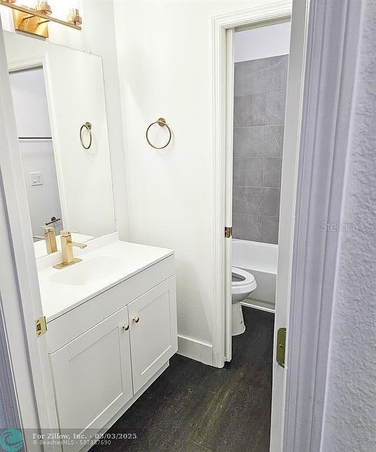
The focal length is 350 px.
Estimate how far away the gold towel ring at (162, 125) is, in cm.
204.9
